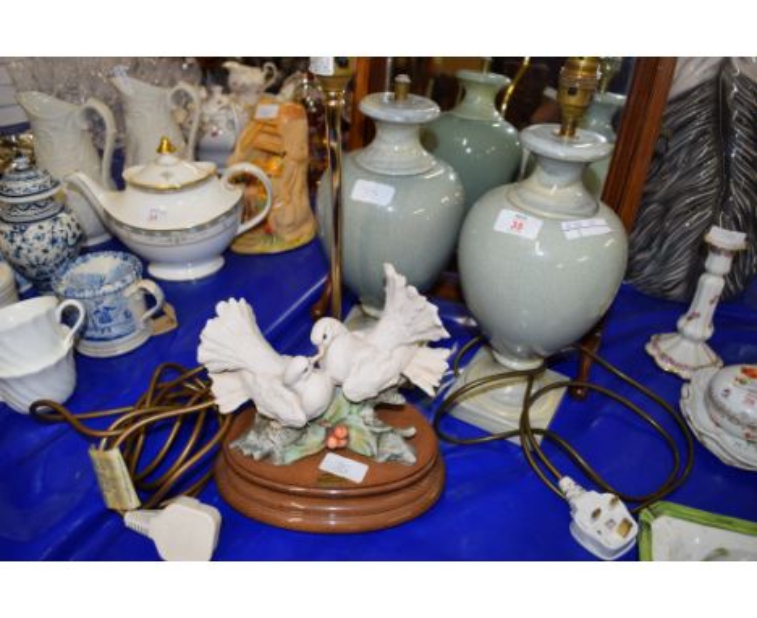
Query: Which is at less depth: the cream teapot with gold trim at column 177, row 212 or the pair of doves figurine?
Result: the pair of doves figurine
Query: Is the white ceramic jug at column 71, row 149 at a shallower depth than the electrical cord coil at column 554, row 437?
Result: no
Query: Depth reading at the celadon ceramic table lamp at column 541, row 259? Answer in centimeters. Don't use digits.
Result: ninety centimetres
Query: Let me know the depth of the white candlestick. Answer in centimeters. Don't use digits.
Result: one hundred eleven centimetres
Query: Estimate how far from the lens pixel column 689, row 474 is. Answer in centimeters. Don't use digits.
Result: ninety-eight centimetres
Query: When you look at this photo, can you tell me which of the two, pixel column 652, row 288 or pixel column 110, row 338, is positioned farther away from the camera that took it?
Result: pixel column 652, row 288
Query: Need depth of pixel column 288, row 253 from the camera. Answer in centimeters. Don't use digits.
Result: one hundred twenty-eight centimetres
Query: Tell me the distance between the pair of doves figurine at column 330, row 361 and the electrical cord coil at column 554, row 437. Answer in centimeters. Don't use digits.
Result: twenty-nine centimetres
